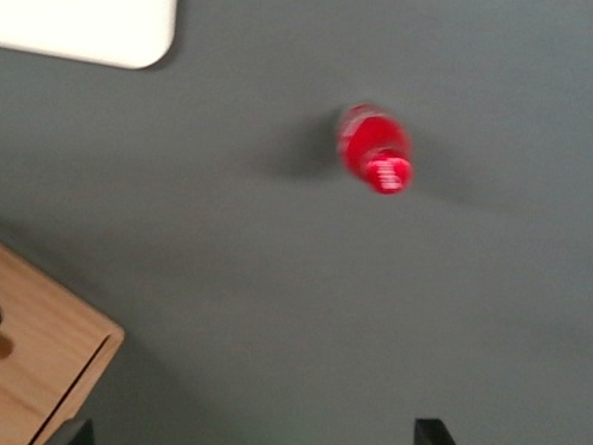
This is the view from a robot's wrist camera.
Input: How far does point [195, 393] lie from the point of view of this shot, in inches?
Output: 25.1 inches
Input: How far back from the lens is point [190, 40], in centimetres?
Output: 50.6 centimetres
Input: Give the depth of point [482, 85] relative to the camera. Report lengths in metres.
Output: 0.515 metres
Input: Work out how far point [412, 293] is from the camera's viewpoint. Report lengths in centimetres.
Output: 58.8 centimetres
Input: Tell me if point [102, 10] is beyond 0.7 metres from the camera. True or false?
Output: False
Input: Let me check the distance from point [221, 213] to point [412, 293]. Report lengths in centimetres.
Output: 22.1 centimetres
